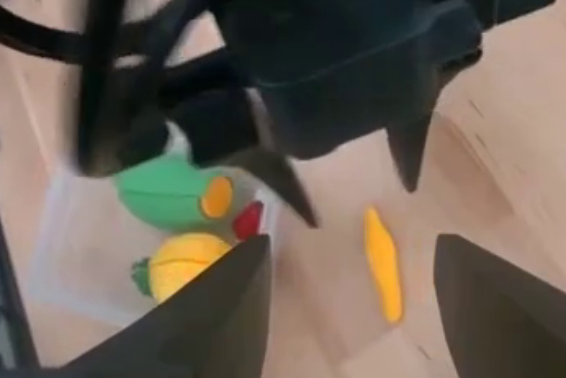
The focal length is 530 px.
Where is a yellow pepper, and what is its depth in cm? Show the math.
Location: (381, 249)
Edges: (370, 207), (399, 322)
Span in pixels = √((399 − 370)² + (322 − 207)²) = 119 px
Real span ≈ 6.7 cm
Depth = focal length × real span / span in pixels = 530 × 6.7 / 119 = 29.8 cm
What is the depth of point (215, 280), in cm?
8.2
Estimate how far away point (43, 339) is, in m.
0.38
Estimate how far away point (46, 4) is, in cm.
50.7
